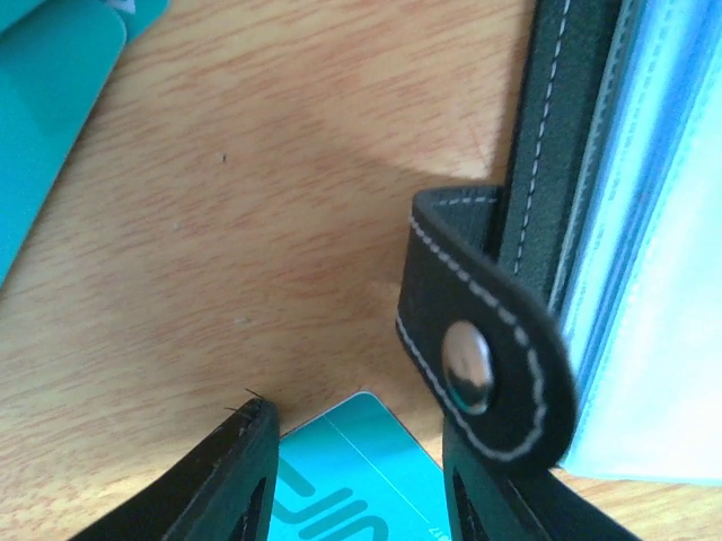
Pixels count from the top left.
From where the picture was taken, the teal credit card at (350, 479) is about 10.4 cm away.
The depth gap between point (120, 63) and the farther point (58, 356) is 2.0 cm.
From point (120, 63) to the teal credit card at (350, 479) it is 9.6 cm.
